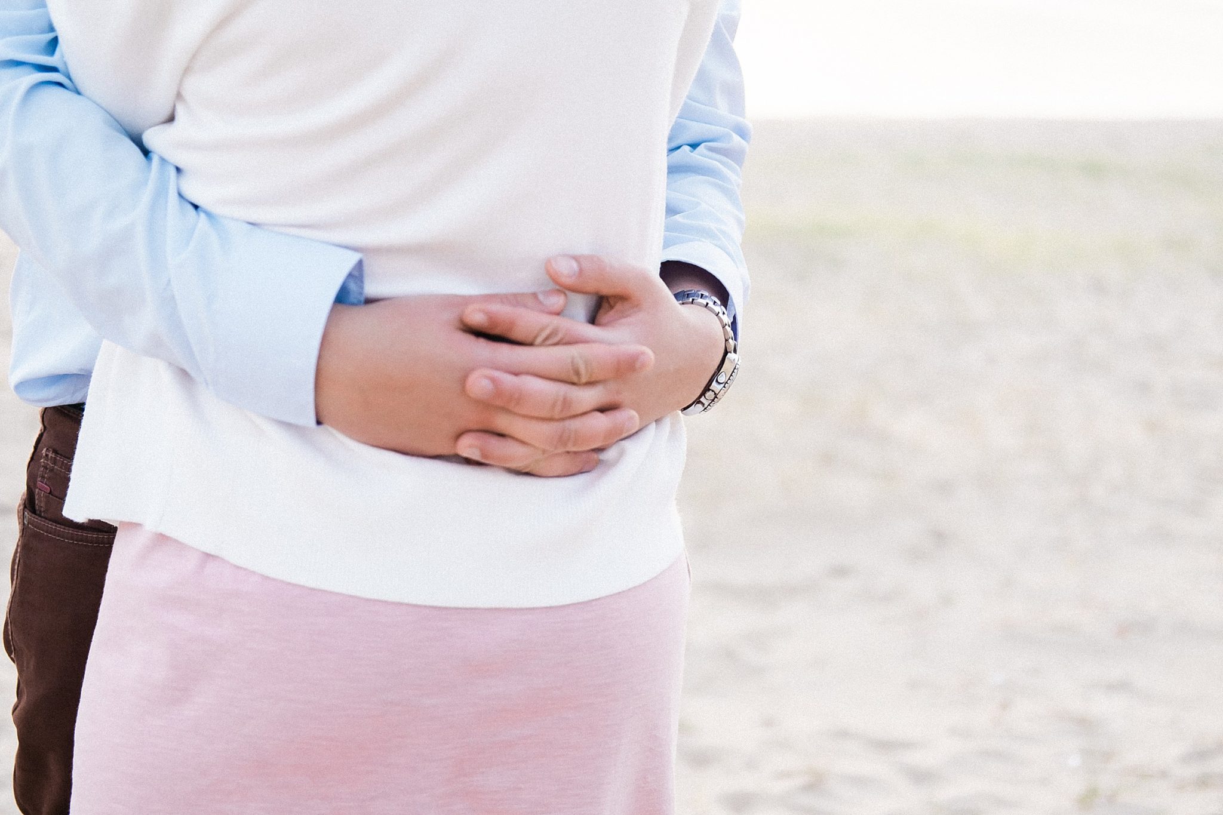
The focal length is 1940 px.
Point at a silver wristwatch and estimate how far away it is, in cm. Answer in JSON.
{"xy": [727, 352], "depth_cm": 110.6}
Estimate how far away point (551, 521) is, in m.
0.95
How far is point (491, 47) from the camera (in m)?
0.91
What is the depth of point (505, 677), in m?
0.95
